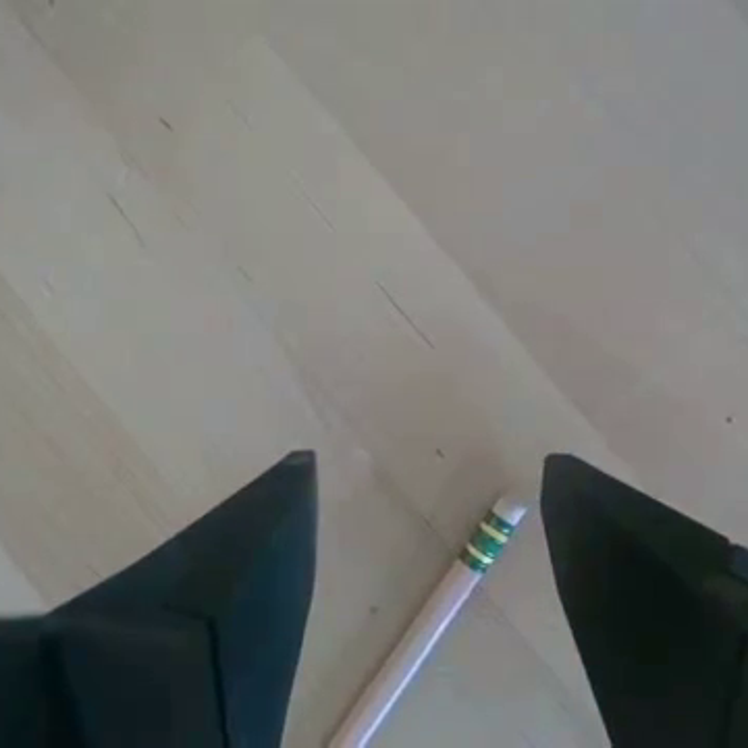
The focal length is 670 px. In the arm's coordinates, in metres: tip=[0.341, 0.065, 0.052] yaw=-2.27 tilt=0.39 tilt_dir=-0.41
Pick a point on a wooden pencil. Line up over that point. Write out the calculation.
Wooden pencil: at (439, 616)
Where the gripper would land: (438, 445)
Gap right in the image ≈ 0.001 m
Gap up in the image ≈ -0.043 m
Image right, in the arm's axes = (cos(yaw), sin(yaw)) = (cos(-2.27), sin(-2.27)) = (-0.644, -0.765)
Image up, in the arm's axes = (-sin(yaw), cos(yaw)) = (0.765, -0.644)
Move = gap right · image right + gap up · image up = 0.001 · (-0.644, -0.765) + (-0.043) · (0.765, -0.644) = (-0.034, 0.027) m
New position = tip + move = (0.341, 0.065) + (-0.034, 0.027) = (0.307, 0.092) m
Length of the move = √((-0.034)² + 0.027²) = 0.043 m
Lined up before the move (within 0.02 m)? 0.043 ≥ 0.02, so no
